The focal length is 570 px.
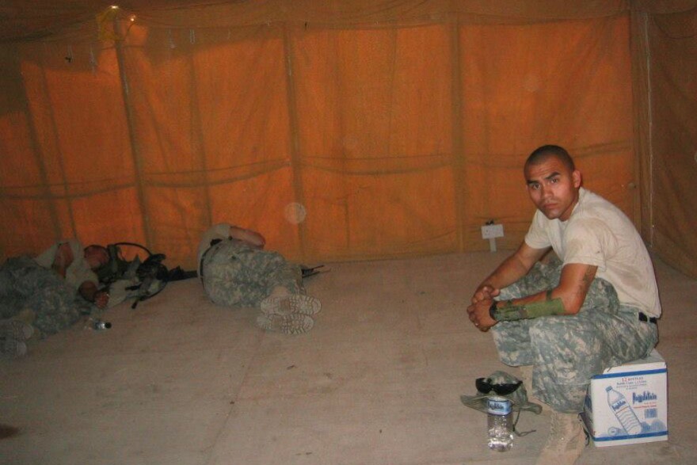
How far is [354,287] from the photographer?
445 cm

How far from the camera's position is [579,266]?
213 cm

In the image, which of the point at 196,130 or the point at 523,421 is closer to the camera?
the point at 523,421

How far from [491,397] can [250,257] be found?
227 centimetres

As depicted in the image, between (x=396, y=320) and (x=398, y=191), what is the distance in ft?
5.27

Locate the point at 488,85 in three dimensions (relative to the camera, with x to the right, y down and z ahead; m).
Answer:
(1.17, -1.24, 4.79)

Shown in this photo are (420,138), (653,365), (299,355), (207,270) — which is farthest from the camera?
(420,138)

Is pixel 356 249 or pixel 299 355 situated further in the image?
pixel 356 249

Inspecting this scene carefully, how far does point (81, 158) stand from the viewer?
506 cm

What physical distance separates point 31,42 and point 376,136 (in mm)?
3038

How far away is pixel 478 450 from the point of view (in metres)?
2.31

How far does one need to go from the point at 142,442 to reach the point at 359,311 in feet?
5.61

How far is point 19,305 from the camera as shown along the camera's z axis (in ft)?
13.1

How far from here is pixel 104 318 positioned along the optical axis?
13.7ft

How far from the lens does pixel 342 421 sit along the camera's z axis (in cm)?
261

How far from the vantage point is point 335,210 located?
5059mm

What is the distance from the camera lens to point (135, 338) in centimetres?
378

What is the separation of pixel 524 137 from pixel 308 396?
3090mm

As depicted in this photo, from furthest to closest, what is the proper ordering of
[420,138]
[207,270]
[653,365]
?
[420,138]
[207,270]
[653,365]

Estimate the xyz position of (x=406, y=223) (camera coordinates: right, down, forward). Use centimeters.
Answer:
(52, -8, 506)

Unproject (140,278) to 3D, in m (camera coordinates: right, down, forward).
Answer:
(-1.69, 0.37, 4.64)

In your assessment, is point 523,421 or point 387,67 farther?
point 387,67

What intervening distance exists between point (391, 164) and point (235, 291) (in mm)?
1770
